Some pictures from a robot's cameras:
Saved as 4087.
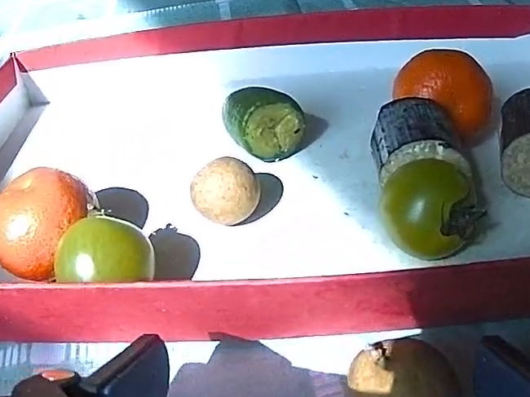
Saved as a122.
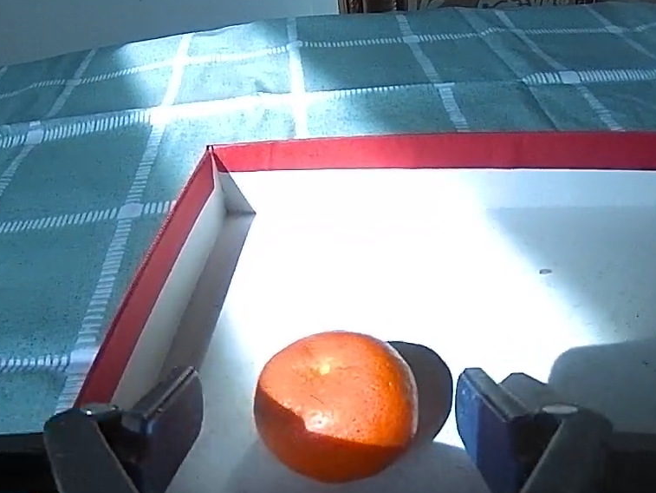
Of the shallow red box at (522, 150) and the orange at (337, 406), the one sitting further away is the shallow red box.
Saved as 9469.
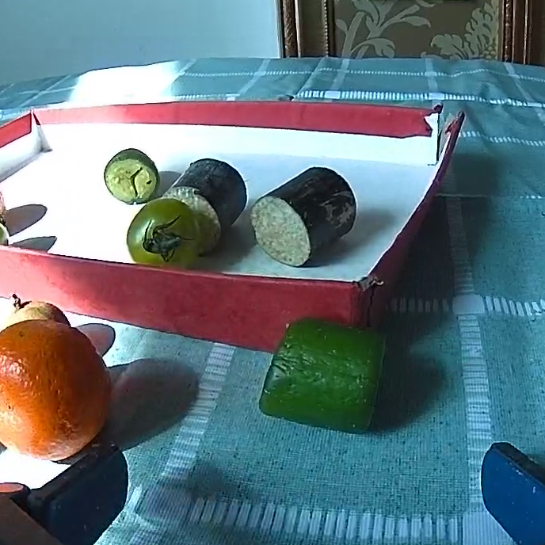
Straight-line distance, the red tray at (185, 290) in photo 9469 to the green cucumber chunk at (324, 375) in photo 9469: 6 cm.
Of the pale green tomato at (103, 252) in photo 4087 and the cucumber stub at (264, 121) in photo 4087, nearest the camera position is the pale green tomato.
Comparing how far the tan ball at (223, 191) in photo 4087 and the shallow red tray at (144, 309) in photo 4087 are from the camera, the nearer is the shallow red tray.
